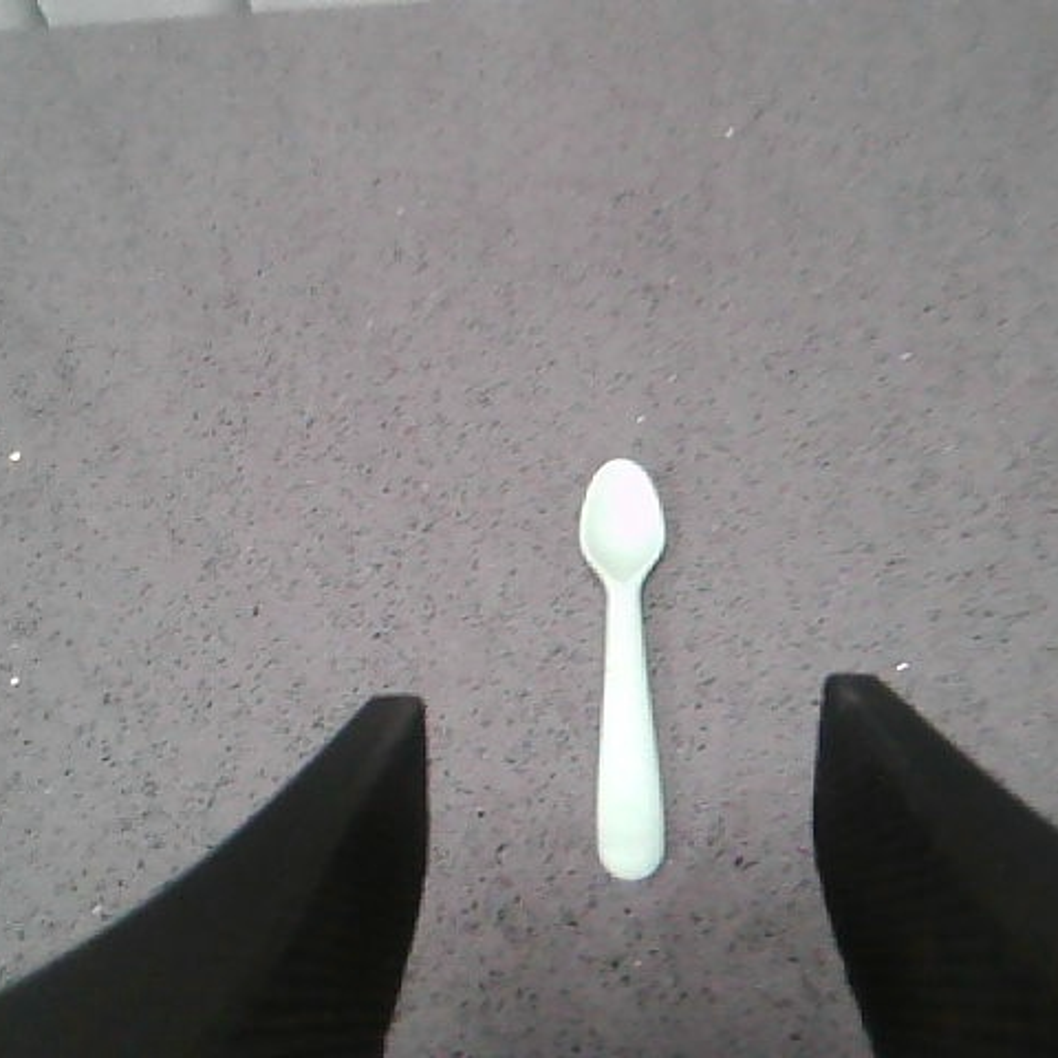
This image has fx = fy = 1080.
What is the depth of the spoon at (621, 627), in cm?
40.7
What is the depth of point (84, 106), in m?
0.592
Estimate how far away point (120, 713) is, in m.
0.388
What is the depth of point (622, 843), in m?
0.348
